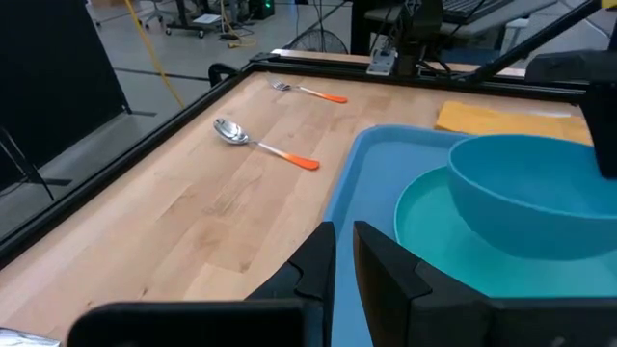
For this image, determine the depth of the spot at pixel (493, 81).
65.9 cm

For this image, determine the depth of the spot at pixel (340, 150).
49.7 cm

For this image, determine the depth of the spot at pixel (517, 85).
63.9 cm

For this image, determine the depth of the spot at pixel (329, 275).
7.0 cm

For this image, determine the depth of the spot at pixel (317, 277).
6.7 cm

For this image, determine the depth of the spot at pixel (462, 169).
30.7 cm

